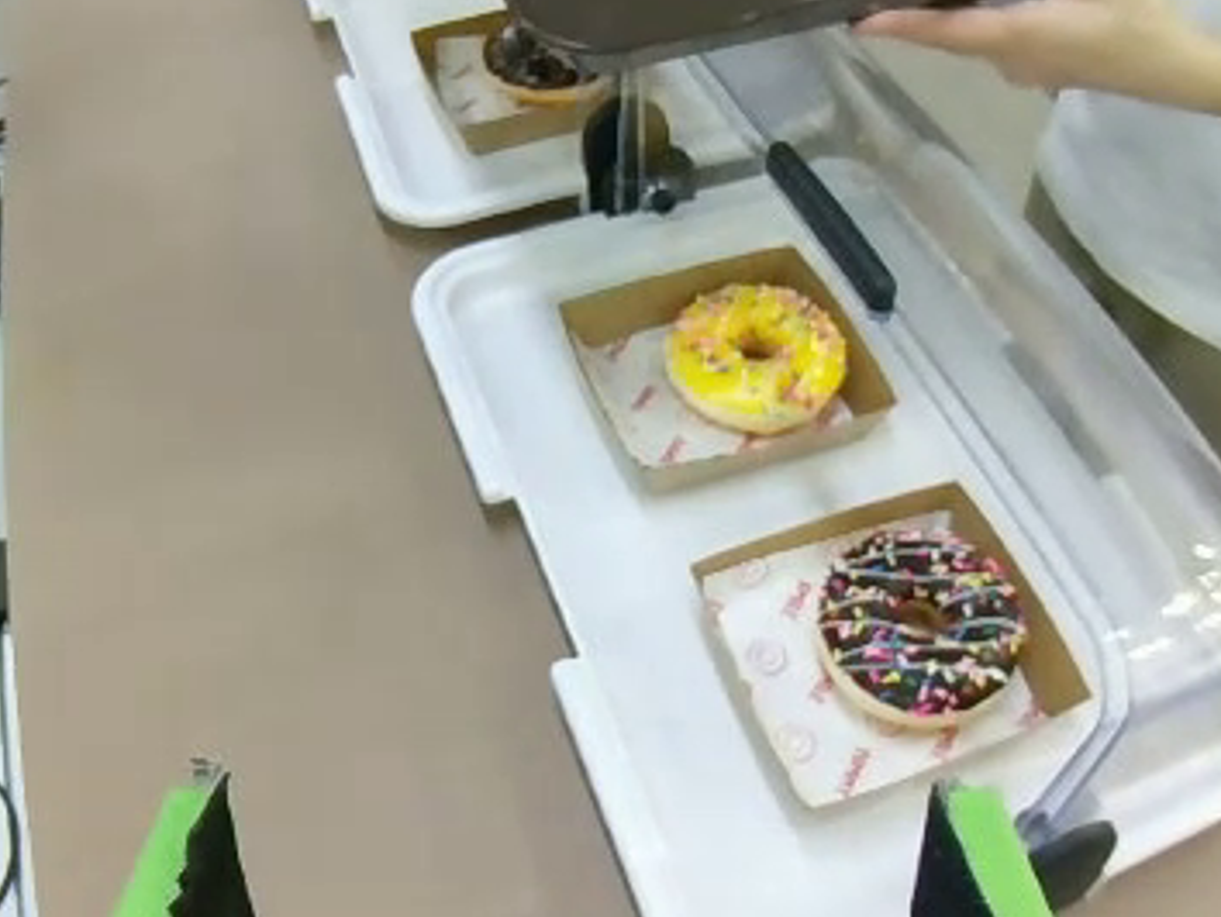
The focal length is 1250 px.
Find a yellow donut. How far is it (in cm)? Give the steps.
Pixel: (753, 353)
Opposite edges: (667, 358), (846, 358)
Apparent size = 846 - 667 = 179 px
Real size ≈ 9.4 cm
Distance = focal length * real size / apparent size = 1250 * 9.4 / 179 = 65.6 cm
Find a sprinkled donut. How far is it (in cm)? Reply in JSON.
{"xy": [922, 622], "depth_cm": 52.5}
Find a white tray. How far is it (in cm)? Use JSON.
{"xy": [770, 898], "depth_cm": 48.8}
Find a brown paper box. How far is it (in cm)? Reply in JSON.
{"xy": [639, 305], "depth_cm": 68.6}
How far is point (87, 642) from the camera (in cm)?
60.3
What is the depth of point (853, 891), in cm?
48.5
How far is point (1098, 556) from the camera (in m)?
0.382
